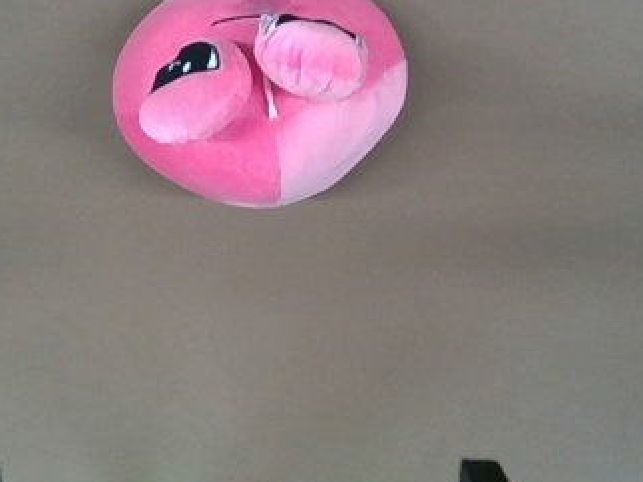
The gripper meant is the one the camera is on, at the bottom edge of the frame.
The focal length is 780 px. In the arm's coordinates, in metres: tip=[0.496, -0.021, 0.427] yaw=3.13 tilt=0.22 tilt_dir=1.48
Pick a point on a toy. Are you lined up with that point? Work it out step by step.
Toy: pixel (260, 81)
Going straight down, the gripper lands at: (273, 136)
Error right in the image ~ -0.007 m
Error up in the image ~ 0.031 m
Image right, in the arm's axes = (cos(yaw), sin(yaw)) = (cos(3.13), sin(3.13)) = (-1.000, 0.012)
Image up, in the arm's axes = (-sin(yaw), cos(yaw)) = (-0.012, -1.000)
Move = error right * image right + error up * image up = -0.007 * (-1.000, 0.012) + 0.031 * (-0.012, -1.000) = (0.007, -0.031) m
Goal = tip + move = (0.496, -0.021) + (0.007, -0.031) = (0.503, -0.052) m
Length of the move = sqrt(0.007**2 + (-0.031)**2) = 0.032 m
Lined up (within 0.02 m)? 0.032 >= 0.02, so no
